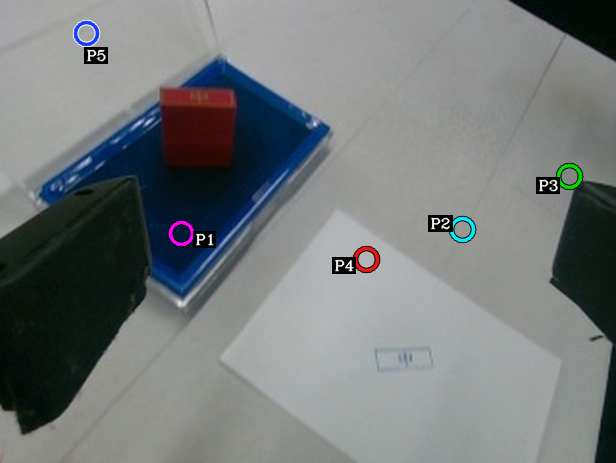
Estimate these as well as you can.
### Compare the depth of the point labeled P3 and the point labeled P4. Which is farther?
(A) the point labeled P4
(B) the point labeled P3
(B)

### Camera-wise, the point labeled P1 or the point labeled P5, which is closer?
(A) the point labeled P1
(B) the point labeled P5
(A)

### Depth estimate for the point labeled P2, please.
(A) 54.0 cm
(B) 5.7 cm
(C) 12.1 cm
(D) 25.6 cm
(D)

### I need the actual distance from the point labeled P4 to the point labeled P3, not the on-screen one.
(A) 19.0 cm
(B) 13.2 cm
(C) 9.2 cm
(A)

